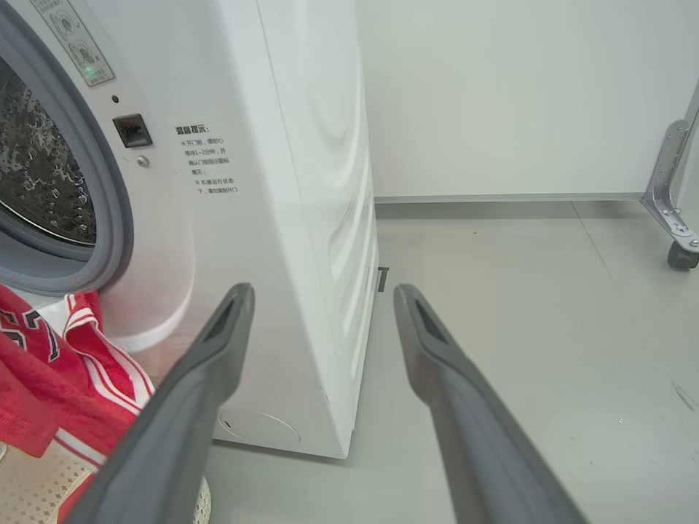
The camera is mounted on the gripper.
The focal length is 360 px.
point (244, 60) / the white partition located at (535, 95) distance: 743 mm
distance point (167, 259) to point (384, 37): 654 mm
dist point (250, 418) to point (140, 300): 208 mm
